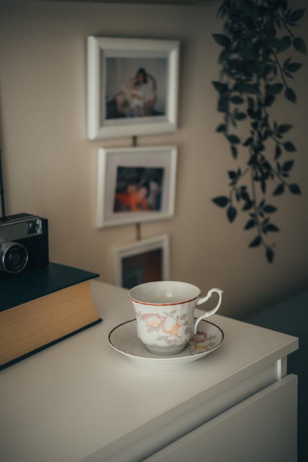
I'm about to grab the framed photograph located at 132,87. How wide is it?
15.5 cm

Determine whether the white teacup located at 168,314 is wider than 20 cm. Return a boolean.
False

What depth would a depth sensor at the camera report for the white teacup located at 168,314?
89.7 cm

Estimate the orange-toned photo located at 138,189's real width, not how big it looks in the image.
8.7 cm

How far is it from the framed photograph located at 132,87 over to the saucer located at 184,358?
56.1 cm

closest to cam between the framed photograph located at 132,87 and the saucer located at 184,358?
The saucer

